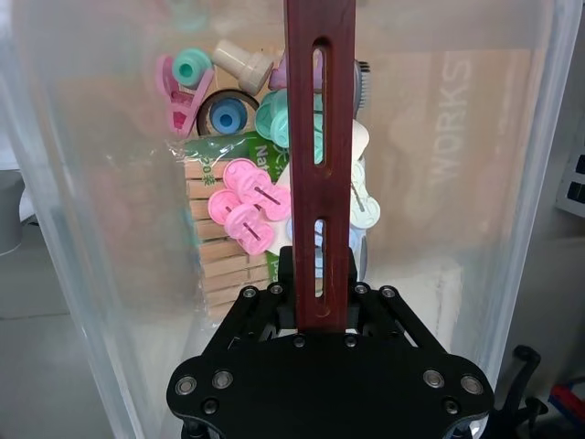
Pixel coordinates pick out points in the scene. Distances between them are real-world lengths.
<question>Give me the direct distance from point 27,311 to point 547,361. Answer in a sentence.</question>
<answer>My estimate is 1.99m.</answer>
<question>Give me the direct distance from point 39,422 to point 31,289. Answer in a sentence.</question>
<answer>My estimate is 0.50m.</answer>
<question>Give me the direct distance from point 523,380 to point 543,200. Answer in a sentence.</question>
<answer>My estimate is 0.77m.</answer>
